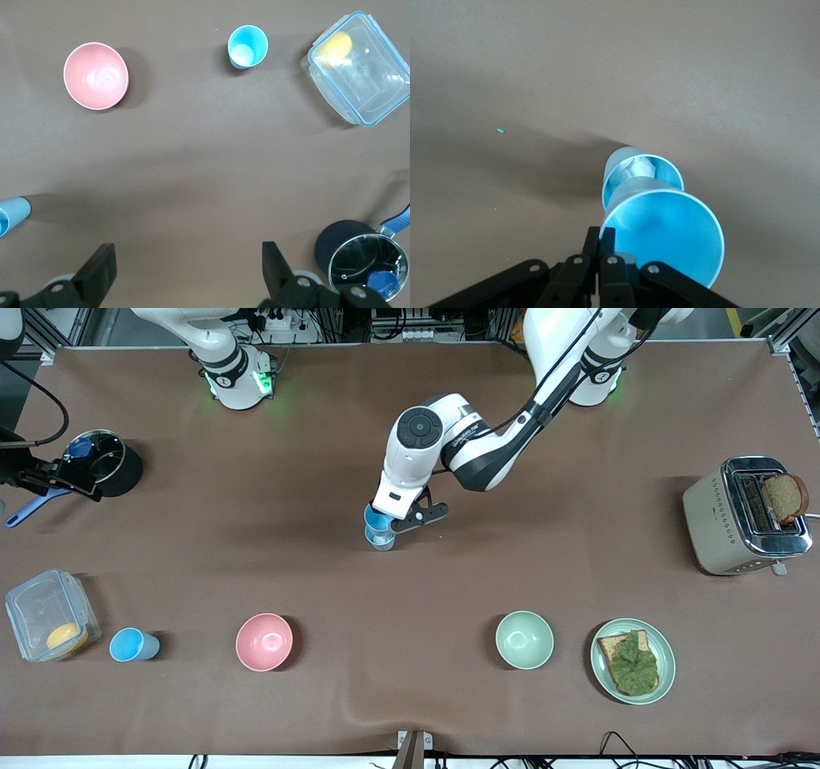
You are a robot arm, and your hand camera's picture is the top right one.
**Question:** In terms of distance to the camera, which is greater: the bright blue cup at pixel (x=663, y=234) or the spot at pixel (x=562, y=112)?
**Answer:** The spot at pixel (x=562, y=112)

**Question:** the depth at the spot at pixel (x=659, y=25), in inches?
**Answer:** 10.5 inches

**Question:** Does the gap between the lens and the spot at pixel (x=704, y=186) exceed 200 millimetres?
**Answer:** Yes

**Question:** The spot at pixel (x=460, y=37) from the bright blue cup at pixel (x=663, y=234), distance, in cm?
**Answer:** 27.2 centimetres

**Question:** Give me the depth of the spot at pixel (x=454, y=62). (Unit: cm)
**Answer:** 25.2 centimetres

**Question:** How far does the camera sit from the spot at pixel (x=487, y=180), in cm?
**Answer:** 28.6 centimetres

